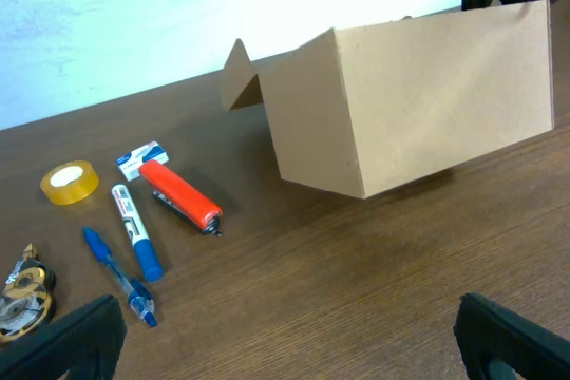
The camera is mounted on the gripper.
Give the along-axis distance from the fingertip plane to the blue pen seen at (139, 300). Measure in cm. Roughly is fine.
13 centimeters
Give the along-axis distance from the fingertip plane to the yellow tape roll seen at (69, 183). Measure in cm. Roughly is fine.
26 centimeters
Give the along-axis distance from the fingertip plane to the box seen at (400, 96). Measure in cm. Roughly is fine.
15 centimeters
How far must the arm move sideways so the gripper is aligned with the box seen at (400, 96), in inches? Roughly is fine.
right 3 inches
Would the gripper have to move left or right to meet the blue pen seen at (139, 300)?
left
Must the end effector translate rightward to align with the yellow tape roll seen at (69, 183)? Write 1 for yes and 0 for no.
0
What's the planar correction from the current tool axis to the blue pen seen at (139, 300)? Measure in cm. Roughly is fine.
left 12 centimeters, down 12 centimeters
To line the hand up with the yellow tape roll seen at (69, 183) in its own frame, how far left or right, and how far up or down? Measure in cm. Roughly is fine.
left 24 centimeters, down 8 centimeters
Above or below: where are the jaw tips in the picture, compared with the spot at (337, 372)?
above
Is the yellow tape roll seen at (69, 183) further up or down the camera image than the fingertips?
up
